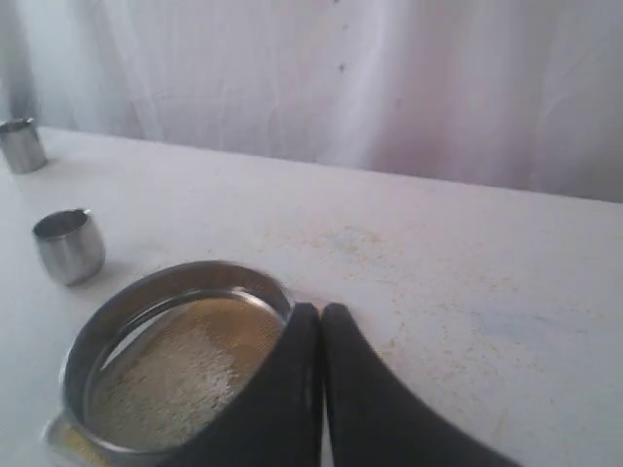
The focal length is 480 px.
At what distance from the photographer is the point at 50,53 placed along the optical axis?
3.335 feet

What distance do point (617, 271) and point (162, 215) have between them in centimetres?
60.3

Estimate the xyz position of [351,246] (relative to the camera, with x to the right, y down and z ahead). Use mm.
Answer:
(54, 43, 621)

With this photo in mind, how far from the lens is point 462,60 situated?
2.319 feet

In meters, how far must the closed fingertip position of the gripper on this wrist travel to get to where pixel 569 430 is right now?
0.369

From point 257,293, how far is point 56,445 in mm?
222

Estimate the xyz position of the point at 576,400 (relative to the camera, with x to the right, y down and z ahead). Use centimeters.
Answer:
(22.7, 15.9, 41.2)

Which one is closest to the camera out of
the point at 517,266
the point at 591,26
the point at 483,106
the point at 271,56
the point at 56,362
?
the point at 56,362

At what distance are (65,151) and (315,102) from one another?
0.526 m

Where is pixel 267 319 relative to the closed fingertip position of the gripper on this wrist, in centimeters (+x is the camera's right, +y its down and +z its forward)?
(-4.8, 7.9, 39.1)

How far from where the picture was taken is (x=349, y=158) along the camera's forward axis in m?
0.869

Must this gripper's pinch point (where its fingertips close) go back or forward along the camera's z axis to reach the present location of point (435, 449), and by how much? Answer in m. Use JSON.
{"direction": "back", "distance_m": 0.060}

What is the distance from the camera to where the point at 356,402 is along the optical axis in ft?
0.245

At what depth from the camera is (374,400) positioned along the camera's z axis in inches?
2.95

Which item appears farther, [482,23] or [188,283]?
[482,23]

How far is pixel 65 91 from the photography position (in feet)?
3.488

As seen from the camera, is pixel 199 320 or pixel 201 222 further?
pixel 201 222

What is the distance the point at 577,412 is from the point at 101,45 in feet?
3.196

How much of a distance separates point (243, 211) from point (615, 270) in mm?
480

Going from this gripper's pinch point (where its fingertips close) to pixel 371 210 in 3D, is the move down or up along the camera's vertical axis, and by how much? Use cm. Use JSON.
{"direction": "up", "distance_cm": 3.8}

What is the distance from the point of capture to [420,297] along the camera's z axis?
20.98 inches

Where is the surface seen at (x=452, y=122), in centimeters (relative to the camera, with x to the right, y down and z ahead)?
(22.4, -14.5, 76.1)

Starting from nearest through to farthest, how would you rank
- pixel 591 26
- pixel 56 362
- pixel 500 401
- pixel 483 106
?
1. pixel 500 401
2. pixel 56 362
3. pixel 591 26
4. pixel 483 106

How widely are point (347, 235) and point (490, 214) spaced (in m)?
0.199

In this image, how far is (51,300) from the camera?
0.585 meters

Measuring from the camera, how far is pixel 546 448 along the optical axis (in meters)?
0.380

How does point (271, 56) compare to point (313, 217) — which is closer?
point (313, 217)
